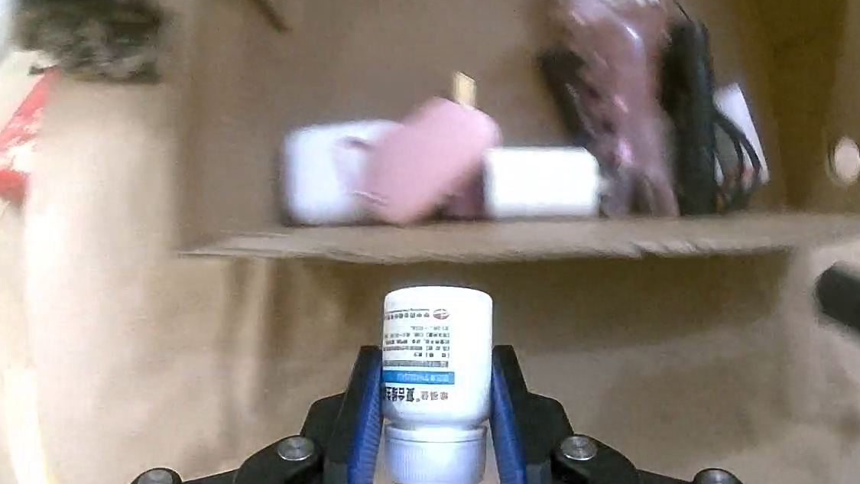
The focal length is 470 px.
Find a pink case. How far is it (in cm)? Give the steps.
Location: (441, 167)
Endpoints: (365, 208), (485, 115)
Span in pixels = √((485 − 365)² + (208 − 115)²) = 152 px
True span ≈ 5.7 cm
Depth = focal length × true span / span in pixels = 470 × 5.7 / 152 = 17.6 cm
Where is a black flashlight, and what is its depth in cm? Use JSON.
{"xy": [689, 128], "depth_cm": 17.7}
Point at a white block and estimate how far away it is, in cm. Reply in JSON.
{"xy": [540, 183], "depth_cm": 17.3}
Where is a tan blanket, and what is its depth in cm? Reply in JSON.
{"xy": [135, 327], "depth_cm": 18.5}
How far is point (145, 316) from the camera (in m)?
0.186
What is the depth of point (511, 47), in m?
0.208
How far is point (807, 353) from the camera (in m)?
0.185
